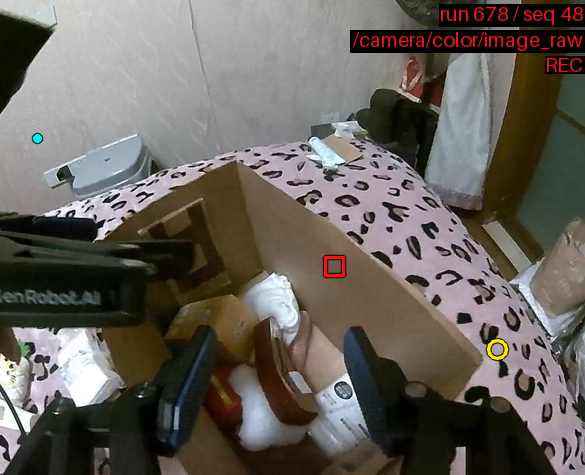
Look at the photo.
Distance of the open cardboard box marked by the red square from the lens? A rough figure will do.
~21 centimeters
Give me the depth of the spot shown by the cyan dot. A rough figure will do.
~87 centimeters
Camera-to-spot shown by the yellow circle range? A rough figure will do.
~26 centimeters
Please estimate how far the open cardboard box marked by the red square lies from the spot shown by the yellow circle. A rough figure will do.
~24 centimeters
